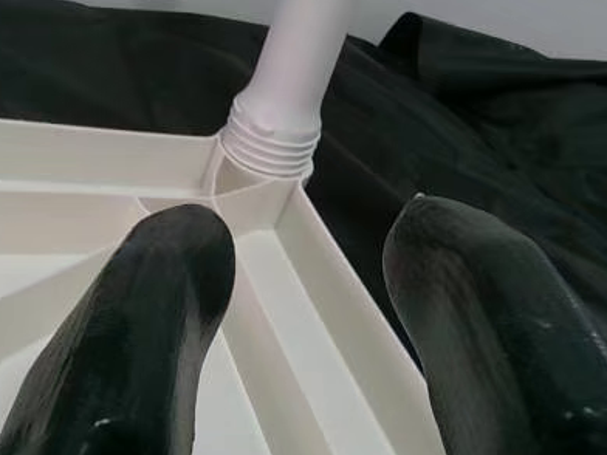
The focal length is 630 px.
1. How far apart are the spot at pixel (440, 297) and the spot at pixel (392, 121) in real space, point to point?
16.5 in
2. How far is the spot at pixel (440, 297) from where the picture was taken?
3.2 in
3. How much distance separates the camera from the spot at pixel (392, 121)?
19.2 in
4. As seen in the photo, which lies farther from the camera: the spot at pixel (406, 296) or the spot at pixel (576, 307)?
The spot at pixel (406, 296)
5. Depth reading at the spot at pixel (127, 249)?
3.2 in
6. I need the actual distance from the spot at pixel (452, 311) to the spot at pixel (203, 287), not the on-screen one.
1.2 in
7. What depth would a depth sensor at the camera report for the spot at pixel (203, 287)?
3.2 in
